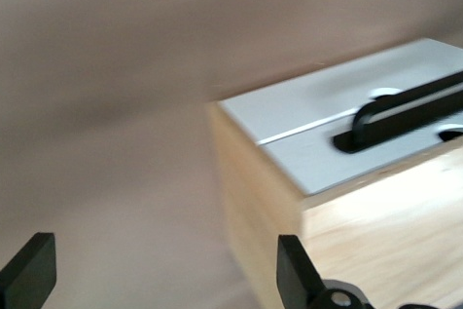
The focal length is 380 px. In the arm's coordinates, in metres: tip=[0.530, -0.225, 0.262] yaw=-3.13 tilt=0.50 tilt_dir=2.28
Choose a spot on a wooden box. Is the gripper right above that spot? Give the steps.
Wooden box: at (397, 217)
Spot straight below the gripper: (94, 51)
Gap right in the picture: about 0.223 m
Gap up in the picture: about -0.116 m
Picture right, in the arm's axes = (cos(yaw), sin(yaw)) = (cos(-3.13), sin(-3.13)) = (-1.000, -0.012)
Picture up, in the arm's axes = (-sin(yaw), cos(yaw)) = (0.012, -1.000)
Move = gap right * picture right + gap up * picture up = 0.223 * (-1.000, -0.012) + (-0.116) * (0.012, -1.000) = (-0.224, 0.113) m
New position = tip + move = (0.530, -0.225) + (-0.224, 0.113) = (0.306, -0.112) m
Length of the move = sqrt((-0.224)^2 + 0.113^2) = 0.251 m
Lined up (within 0.02 m)? 0.251 >= 0.02, so no
